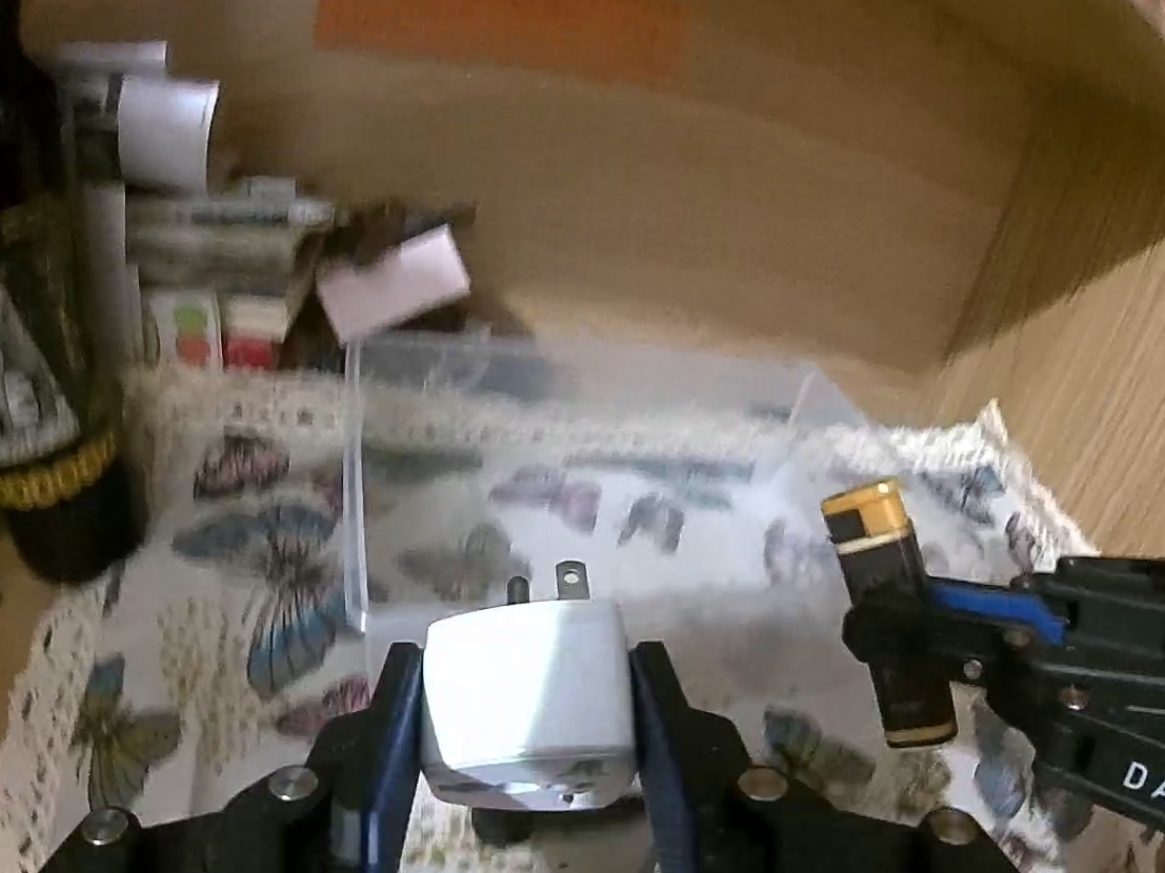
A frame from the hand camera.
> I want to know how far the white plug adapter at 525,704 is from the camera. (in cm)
Approximately 9.9 cm.
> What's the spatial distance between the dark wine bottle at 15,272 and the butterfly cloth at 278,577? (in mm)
Approximately 158 mm.
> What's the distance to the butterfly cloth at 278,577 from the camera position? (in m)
Roughly 0.249 m from the viewpoint.
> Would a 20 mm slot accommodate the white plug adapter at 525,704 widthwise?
nope
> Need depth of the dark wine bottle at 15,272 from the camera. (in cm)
It's 15.1 cm away.
